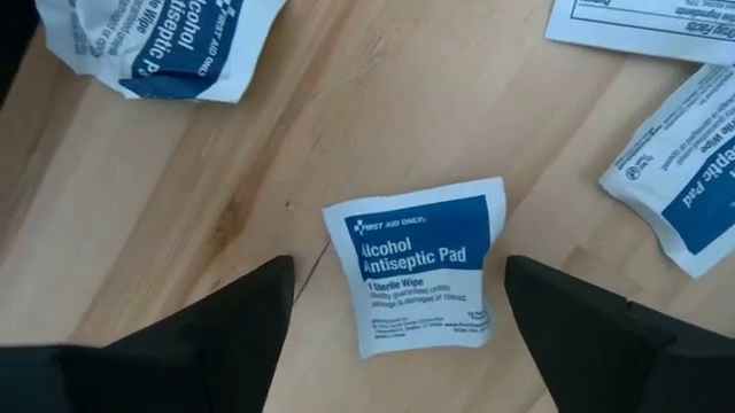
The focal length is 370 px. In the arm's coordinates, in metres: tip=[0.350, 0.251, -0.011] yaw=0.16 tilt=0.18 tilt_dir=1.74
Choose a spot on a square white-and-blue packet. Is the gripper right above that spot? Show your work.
Square white-and-blue packet: at (420, 267)
Spot straight below the gripper: (405, 275)
Error right in the image ~ 0.005 m
Error up in the image ~ 0.003 m
Image right, in the arm's axes = (cos(yaw), sin(yaw)) = (cos(0.16), sin(0.16)) = (0.987, 0.159)
Image up, in the arm's axes = (-sin(yaw), cos(yaw)) = (-0.159, 0.987)
Move = error right * image right + error up * image up = 0.005 * (0.987, 0.159) + 0.003 * (-0.159, 0.987) = (0.004, 0.004) m
Target = tip + move = (0.350, 0.251) + (0.004, 0.004) = (0.354, 0.255) m
Distance to move = sqrt(0.004**2 + 0.004**2) = 0.006 m
Lined up (within 0.02 m)? 0.006 < 0.02, so yes
